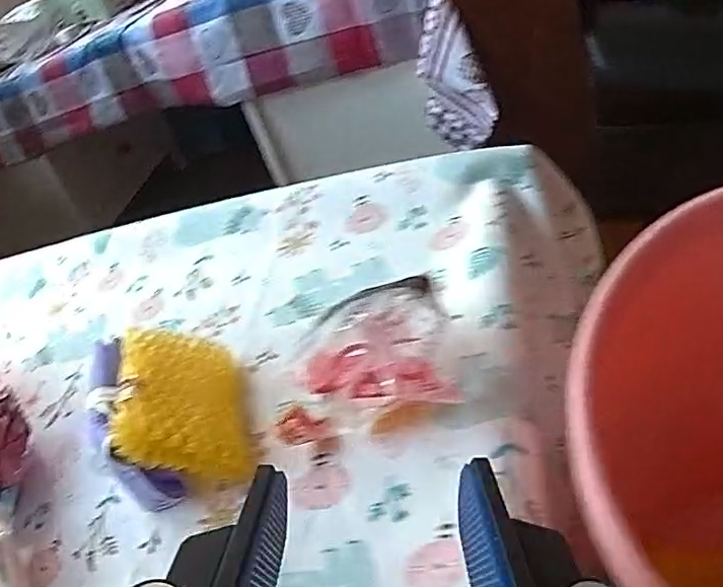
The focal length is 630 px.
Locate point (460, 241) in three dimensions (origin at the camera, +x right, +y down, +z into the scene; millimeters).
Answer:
(50, -26, 315)

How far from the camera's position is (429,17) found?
2.815 feet

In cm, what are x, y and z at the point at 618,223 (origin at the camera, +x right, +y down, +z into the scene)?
(43.4, -12.2, 99.5)

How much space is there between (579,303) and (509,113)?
2.136 feet

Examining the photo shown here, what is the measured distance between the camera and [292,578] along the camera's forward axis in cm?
20.7

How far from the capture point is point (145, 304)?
36.8cm

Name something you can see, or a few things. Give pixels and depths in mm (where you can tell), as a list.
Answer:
- checkered-cloth table (207, 46): 981 mm
- clear pink-printed wrapper (379, 360)

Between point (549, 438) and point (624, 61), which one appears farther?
point (624, 61)

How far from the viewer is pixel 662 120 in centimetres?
84.7

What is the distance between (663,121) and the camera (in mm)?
852

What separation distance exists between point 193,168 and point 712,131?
1339 mm

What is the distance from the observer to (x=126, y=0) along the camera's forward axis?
4.109ft

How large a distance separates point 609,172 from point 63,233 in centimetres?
121.3

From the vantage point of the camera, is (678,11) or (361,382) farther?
(678,11)

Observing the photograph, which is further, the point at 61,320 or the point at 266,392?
the point at 61,320

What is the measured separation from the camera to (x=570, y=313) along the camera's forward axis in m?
0.314

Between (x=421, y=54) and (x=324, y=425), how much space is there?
0.770 metres

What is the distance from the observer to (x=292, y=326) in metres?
0.313
